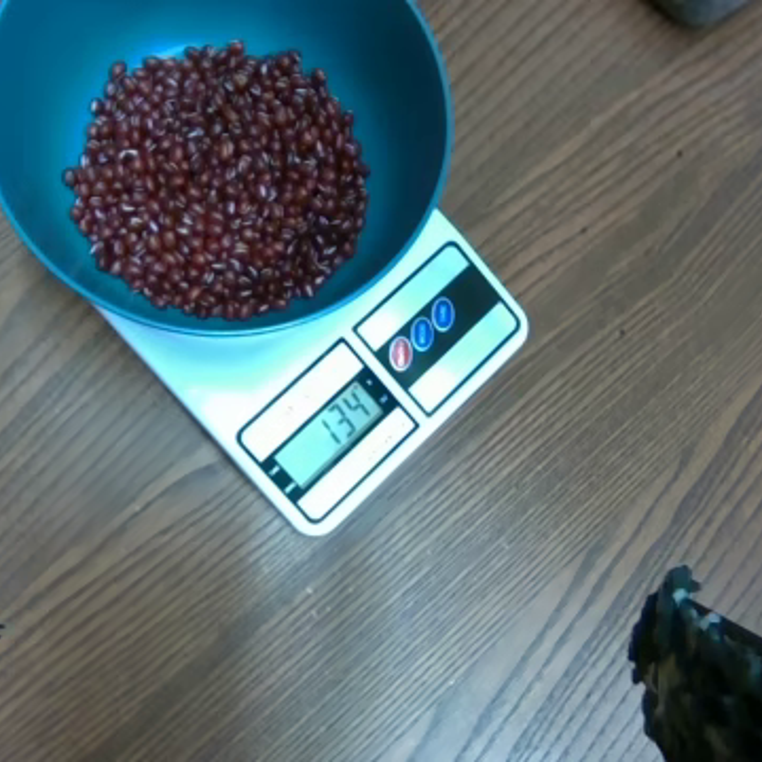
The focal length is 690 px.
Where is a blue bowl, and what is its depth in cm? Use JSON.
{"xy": [58, 41], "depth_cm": 26.4}
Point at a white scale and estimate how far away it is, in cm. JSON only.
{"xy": [322, 398], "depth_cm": 31.4}
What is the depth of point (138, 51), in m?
0.30
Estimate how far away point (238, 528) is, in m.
0.32
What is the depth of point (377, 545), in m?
0.33
